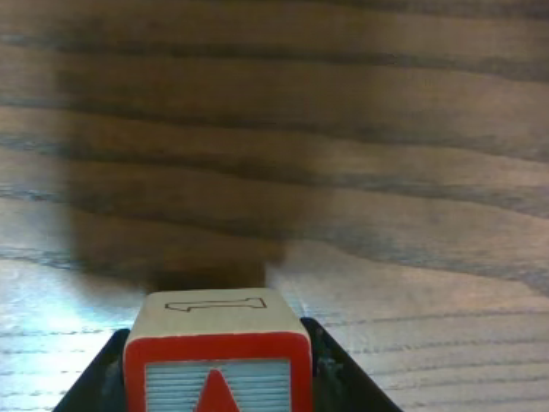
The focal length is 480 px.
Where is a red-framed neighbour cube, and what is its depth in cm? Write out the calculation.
Location: (218, 344)
Edge pixels: (124, 374), (311, 374)
Size in the image = 311 - 124 = 187 px
Physical size: about 3.0 cm
Depth = focal length * physical size / size in the image = 480 * 3.0 / 187 = 7.7 cm
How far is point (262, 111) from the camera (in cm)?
10.6
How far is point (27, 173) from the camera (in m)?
0.11
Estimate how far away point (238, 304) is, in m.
0.09
